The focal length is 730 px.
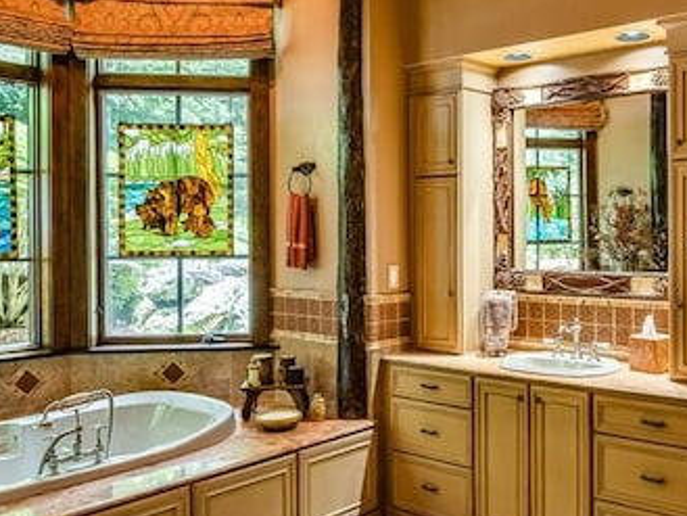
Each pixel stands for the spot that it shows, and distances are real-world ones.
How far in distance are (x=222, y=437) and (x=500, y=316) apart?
1.46m

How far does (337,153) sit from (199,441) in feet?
5.05

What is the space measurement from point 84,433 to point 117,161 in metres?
1.44

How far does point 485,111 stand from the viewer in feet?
12.7

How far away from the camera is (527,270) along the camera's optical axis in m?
3.82

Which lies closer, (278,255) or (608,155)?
(608,155)

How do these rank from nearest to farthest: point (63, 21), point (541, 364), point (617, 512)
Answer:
point (617, 512) → point (541, 364) → point (63, 21)

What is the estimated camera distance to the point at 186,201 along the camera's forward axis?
422cm

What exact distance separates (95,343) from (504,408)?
223 centimetres

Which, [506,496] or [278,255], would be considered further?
[278,255]

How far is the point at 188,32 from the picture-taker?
13.4 ft

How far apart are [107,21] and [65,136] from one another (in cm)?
63

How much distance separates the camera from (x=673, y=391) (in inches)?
108

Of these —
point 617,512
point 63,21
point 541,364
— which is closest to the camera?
point 617,512

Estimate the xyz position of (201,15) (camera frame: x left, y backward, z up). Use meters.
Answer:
(0.73, -4.08, 1.28)

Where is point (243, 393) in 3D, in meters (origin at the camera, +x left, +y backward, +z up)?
(0.52, -4.05, -0.73)

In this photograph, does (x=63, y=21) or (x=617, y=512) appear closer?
(x=617, y=512)

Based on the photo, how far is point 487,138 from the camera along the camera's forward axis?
12.7 ft

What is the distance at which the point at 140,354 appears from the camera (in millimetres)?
4121

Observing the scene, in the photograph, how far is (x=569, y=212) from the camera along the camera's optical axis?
3671mm

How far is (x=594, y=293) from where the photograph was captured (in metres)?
3.52

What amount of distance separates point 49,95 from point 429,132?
6.42ft

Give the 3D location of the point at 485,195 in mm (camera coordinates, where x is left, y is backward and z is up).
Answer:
(-765, -3873, 336)
